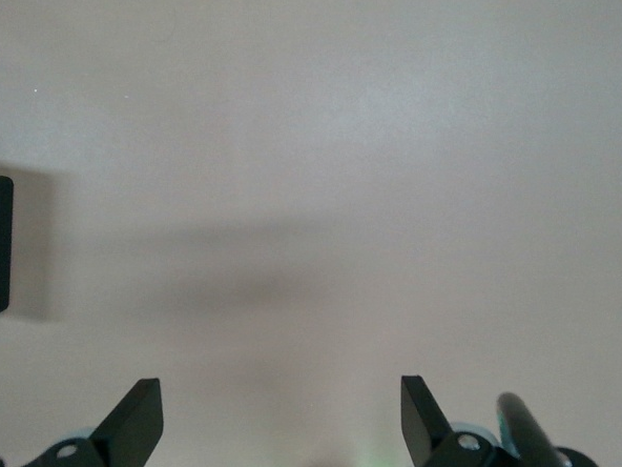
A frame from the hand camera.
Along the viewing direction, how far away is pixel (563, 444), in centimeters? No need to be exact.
The range from the camera to pixel (563, 444) is 69 cm.
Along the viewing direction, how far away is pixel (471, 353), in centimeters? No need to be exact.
The range from the camera to pixel (471, 353) is 67 cm.
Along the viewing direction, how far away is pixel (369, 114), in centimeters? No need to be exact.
The range from the camera to pixel (369, 114) is 60 cm.
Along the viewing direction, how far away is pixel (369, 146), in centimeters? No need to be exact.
The range from the camera to pixel (369, 146) is 61 cm.
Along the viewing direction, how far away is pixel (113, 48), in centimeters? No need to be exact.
The range from the camera to pixel (113, 48) is 60 cm.
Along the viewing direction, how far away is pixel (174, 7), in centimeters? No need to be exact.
The range from the camera to pixel (174, 7) is 59 cm.
